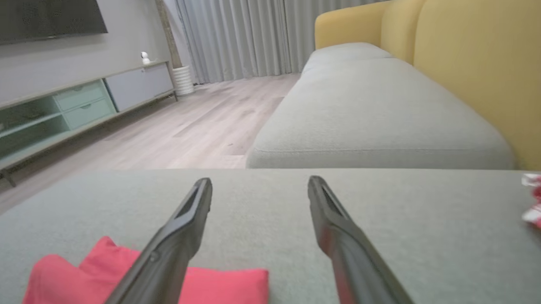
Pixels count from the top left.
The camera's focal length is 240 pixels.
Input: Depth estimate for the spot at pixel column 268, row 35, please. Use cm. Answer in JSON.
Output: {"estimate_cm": 348.9}
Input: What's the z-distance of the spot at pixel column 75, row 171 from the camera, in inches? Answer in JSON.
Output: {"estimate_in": 59.1}
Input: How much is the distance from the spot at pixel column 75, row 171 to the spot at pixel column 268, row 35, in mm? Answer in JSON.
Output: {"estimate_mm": 2953}
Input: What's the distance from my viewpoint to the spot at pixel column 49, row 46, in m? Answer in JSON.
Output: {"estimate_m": 1.923}
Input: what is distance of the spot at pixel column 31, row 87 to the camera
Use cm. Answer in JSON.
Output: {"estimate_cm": 178.7}
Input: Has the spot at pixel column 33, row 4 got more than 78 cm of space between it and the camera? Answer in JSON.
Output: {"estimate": true}
